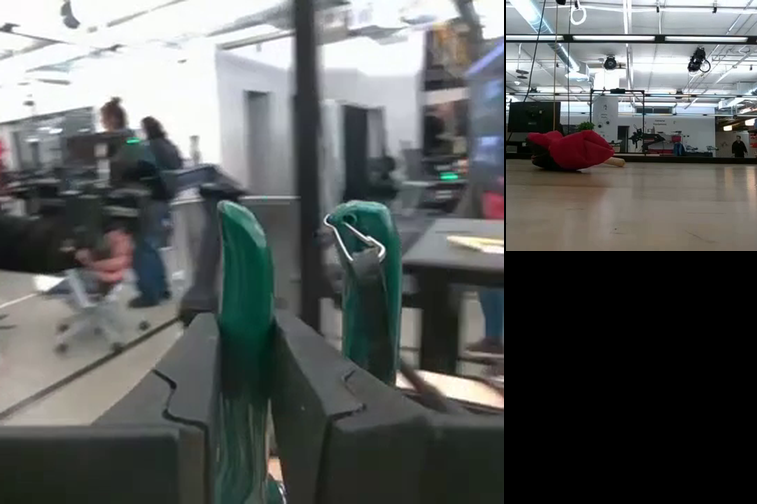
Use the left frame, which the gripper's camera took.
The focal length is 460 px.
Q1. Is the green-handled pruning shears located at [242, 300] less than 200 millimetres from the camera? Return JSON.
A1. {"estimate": true}

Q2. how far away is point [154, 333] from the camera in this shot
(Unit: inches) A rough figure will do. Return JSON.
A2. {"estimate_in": 123}

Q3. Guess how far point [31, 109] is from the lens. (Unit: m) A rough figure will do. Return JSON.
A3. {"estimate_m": 4.73}

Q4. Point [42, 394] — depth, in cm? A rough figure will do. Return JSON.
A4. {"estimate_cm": 236}

